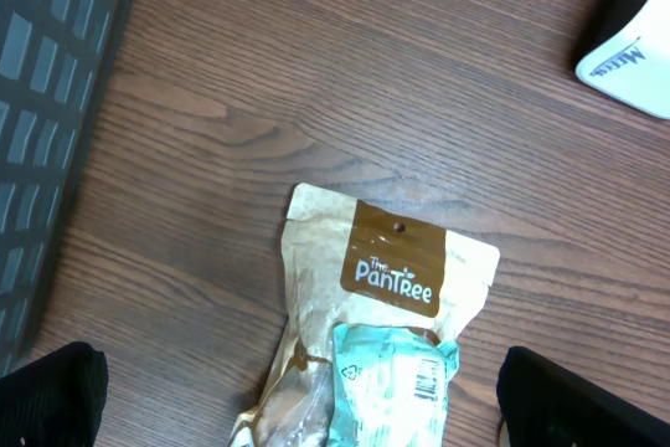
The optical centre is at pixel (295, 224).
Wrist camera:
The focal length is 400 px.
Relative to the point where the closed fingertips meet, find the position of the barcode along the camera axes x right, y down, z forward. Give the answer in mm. (82, 51, 143)
